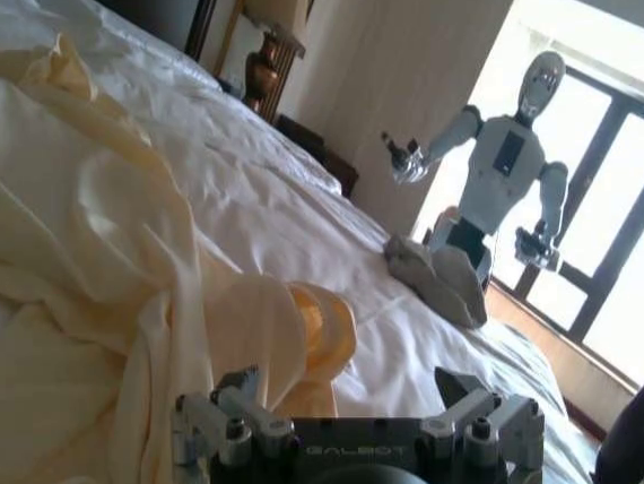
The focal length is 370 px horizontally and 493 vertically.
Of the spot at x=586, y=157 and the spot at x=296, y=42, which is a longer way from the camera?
Between the spot at x=586, y=157 and the spot at x=296, y=42, the object deeper in the scene is the spot at x=586, y=157.
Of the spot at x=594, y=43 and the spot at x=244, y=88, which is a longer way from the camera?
Between the spot at x=594, y=43 and the spot at x=244, y=88, the object deeper in the scene is the spot at x=594, y=43.
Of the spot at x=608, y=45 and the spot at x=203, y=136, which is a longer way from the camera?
Between the spot at x=608, y=45 and the spot at x=203, y=136, the object deeper in the scene is the spot at x=608, y=45.
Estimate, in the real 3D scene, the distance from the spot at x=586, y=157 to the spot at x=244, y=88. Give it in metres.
In the real scene, the spot at x=586, y=157 and the spot at x=244, y=88 are separated by 3.55 m, point to point.
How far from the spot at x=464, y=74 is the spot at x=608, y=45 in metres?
The 3D distance between the spot at x=608, y=45 and the spot at x=464, y=74 comes to 1.30 m.
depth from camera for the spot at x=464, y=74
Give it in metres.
The depth of the spot at x=464, y=74 is 3.28 m.
